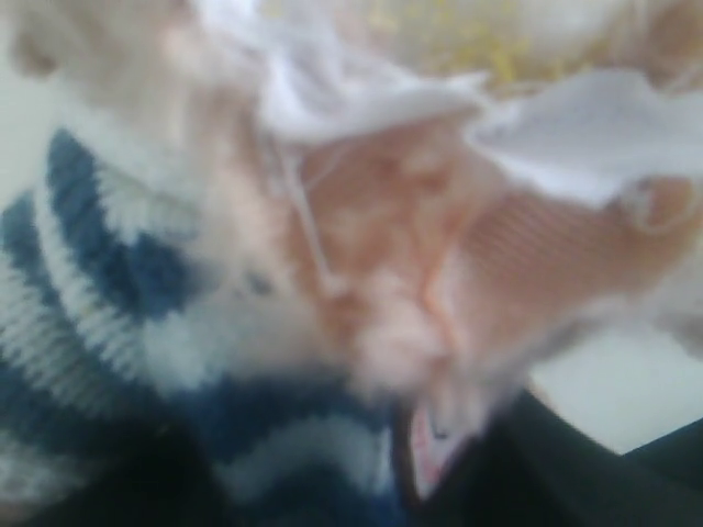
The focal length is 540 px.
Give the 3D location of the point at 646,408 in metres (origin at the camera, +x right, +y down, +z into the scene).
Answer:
(0.170, 0.097, 0.312)

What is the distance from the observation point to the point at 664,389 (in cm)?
30.8

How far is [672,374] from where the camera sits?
0.304m

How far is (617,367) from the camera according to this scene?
29.3cm

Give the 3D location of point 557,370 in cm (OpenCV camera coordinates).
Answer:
(10.9, 6.9, 28.5)

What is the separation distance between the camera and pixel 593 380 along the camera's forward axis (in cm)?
29.4

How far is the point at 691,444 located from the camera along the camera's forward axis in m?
0.334

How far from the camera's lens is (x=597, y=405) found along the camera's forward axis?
0.302 meters

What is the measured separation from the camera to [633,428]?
0.316 meters

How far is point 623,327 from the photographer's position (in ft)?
0.922

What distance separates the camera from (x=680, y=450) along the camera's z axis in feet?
1.097
